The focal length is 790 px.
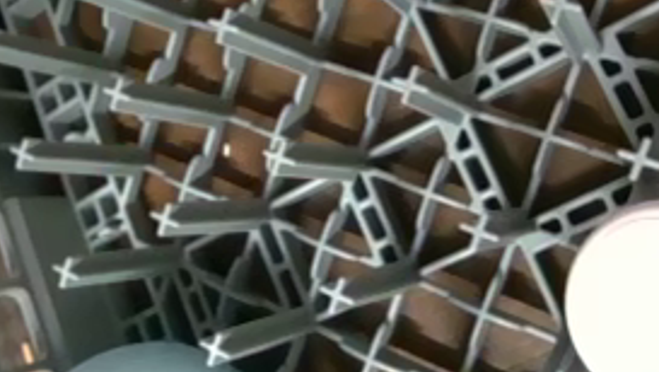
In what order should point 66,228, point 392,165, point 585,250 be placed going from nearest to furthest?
point 585,250, point 392,165, point 66,228

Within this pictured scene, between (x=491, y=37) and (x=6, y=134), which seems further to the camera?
(x=6, y=134)

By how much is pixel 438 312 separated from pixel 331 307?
0.046 m

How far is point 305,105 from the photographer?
14.34 inches

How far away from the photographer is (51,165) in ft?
1.101

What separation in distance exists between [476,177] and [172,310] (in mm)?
163

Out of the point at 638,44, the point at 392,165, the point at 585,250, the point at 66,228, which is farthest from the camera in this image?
the point at 66,228

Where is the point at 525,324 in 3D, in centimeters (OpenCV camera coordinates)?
(7.9, 5.6, 31.7)

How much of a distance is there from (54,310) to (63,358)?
2.3 centimetres

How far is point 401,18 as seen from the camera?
0.350m

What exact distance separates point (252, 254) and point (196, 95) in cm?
7.8

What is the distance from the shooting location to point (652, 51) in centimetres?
30.6

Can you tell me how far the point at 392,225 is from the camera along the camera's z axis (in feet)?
1.120

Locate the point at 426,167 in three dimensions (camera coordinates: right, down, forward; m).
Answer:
(0.042, -0.008, 0.342)

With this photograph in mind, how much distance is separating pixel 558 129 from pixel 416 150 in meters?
0.062

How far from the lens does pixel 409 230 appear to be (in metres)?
0.346

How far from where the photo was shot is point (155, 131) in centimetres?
40.0

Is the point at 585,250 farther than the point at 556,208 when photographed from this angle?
No

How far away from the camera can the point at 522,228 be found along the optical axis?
307 millimetres

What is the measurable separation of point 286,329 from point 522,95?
0.456ft

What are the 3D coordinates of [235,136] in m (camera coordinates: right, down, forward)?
(-0.046, -0.024, 0.385)

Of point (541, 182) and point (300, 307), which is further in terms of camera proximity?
point (300, 307)

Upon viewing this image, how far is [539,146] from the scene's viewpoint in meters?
0.324
